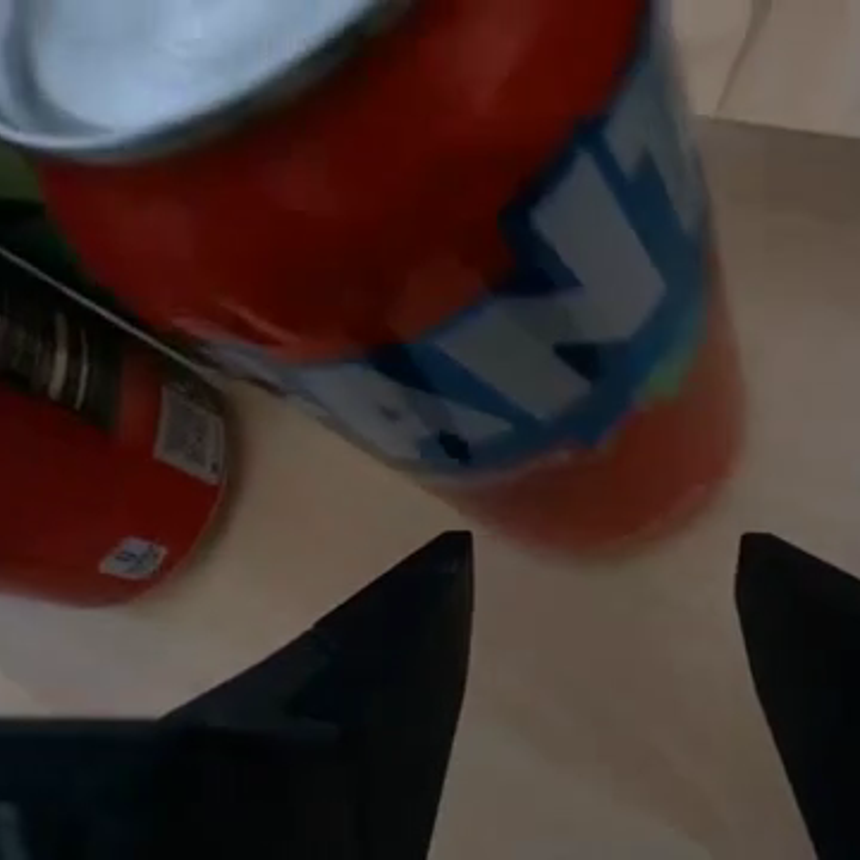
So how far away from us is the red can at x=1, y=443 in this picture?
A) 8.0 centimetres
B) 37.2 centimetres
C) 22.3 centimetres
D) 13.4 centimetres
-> D) 13.4 centimetres
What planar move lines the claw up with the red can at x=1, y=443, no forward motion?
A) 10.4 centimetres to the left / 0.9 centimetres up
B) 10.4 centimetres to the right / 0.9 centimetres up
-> A) 10.4 centimetres to the left / 0.9 centimetres up
